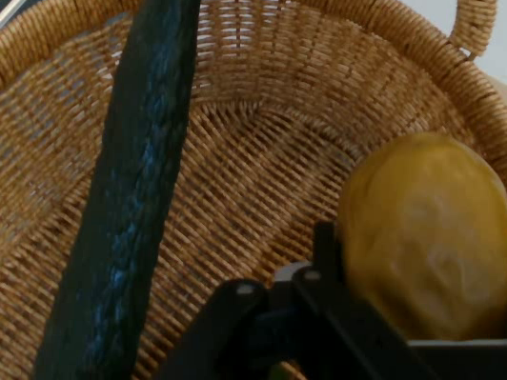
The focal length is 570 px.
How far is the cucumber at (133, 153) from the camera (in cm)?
24.9
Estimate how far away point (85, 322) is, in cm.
23.0
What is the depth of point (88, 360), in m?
0.23
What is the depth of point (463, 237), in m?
0.14
